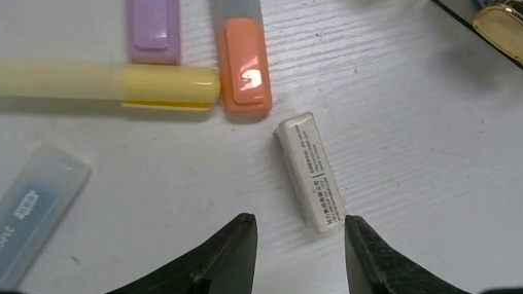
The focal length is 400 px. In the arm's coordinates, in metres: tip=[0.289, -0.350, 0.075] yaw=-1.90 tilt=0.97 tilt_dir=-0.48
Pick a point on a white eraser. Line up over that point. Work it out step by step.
White eraser: at (323, 206)
Spot straight below the gripper: (279, 217)
Offset right in the picture: about 0.017 m
Offset up in the picture: about 0.007 m
Picture right, in the arm's axes = (cos(yaw), sin(yaw)) = (cos(-1.90), sin(-1.90)) = (-0.323, -0.946)
Picture up, in the arm's axes = (-sin(yaw), cos(yaw)) = (0.946, -0.323)
Move = offset right * picture right + offset up * picture up = 0.017 * (-0.323, -0.946) + 0.007 * (0.946, -0.323) = (0.001, -0.018) m
Goal = tip + move = (0.289, -0.350) + (0.001, -0.018) = (0.290, -0.368) m
Distance to move = sqrt(0.001^2 + (-0.018)^2) = 0.018 m
Lined up before the move (within 0.02 m)? 0.018 < 0.02, so yes
